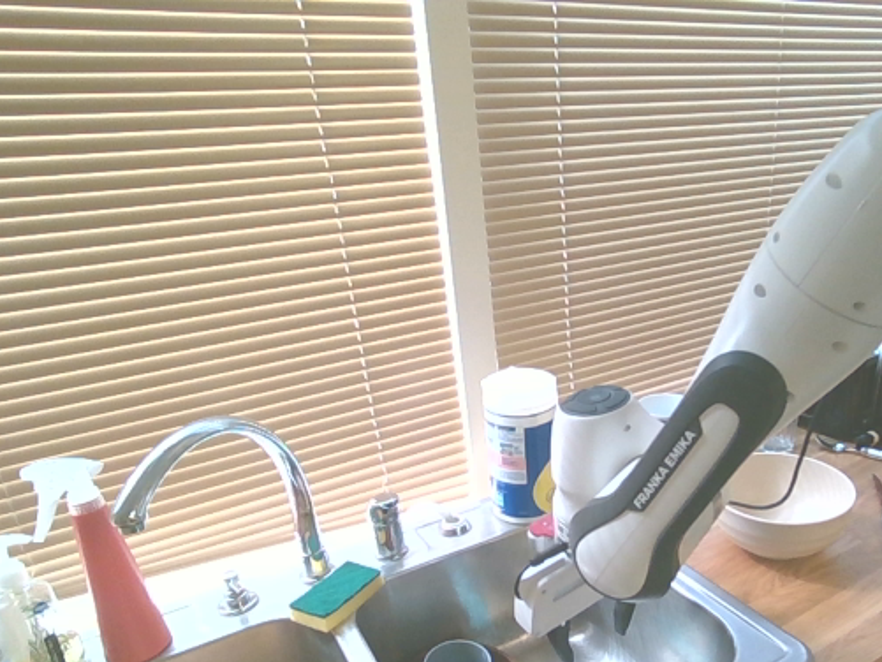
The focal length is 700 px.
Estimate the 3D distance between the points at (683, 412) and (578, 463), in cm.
18.1
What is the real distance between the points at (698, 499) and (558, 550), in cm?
24.4
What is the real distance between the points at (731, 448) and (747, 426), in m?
0.020
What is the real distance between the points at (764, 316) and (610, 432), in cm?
21.1
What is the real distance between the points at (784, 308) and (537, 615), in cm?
41.8
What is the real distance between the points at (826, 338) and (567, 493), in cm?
30.9
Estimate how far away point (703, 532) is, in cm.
63.4
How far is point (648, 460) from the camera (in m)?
0.543
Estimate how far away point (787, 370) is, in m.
0.485
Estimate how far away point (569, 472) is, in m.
0.685
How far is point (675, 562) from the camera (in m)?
0.583
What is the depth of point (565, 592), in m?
0.757
